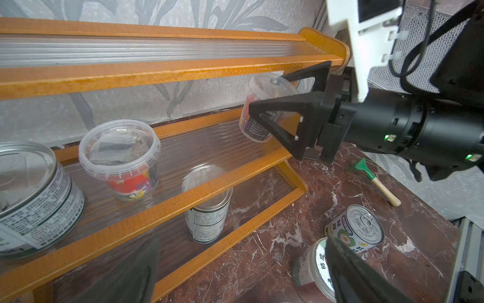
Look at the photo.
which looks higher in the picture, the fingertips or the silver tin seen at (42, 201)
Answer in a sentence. In the picture, the silver tin seen at (42, 201) appears higher than the fingertips.
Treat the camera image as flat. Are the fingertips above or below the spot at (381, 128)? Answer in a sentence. The fingertips appear below the spot at (381, 128) in the camera image.
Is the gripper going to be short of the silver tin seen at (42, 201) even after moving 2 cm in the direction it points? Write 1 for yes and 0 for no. 1
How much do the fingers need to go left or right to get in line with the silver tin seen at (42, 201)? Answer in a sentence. Centering the tool tip on the silver tin seen at (42, 201) calls for a sideways translation of 16.1 cm to the left.
